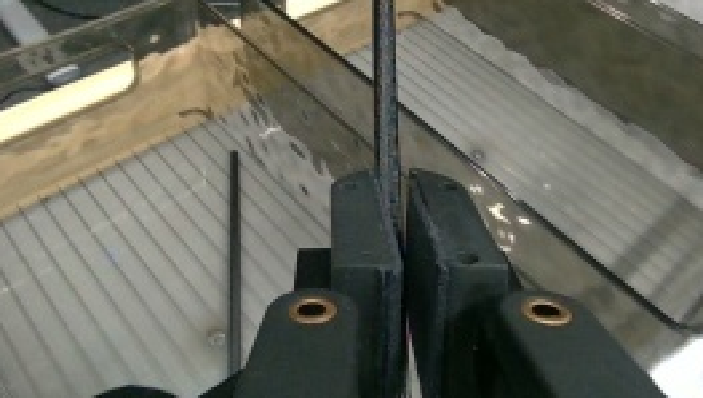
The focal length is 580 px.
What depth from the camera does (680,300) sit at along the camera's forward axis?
0.285 meters

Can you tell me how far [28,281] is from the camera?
0.254 metres

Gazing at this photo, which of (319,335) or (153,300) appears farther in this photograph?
(153,300)

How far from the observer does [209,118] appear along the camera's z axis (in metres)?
0.326

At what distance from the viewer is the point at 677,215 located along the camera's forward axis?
321 mm

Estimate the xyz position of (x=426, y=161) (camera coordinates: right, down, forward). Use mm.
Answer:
(31, -16, 243)

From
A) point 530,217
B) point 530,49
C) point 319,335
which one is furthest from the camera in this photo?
point 530,49

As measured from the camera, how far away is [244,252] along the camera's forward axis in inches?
10.82

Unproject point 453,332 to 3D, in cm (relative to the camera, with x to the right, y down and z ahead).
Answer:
(1.4, 1.8, 7.9)

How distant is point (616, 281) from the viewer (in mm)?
198

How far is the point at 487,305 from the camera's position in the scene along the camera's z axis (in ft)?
0.256

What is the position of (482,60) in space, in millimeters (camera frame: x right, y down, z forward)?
(88, -94, 389)

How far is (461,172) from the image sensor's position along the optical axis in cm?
23.1

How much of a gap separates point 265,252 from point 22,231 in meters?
0.115

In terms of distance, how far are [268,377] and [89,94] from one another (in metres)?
0.257

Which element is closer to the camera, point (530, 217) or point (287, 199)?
point (530, 217)

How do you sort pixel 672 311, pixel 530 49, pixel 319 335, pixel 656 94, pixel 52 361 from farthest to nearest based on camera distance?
pixel 530 49
pixel 656 94
pixel 672 311
pixel 52 361
pixel 319 335

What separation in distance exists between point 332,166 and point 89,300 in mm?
121

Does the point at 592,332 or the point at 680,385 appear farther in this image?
the point at 680,385

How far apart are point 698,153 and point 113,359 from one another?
320mm

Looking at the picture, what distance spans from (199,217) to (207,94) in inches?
3.02

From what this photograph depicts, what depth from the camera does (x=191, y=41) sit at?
11.54 inches
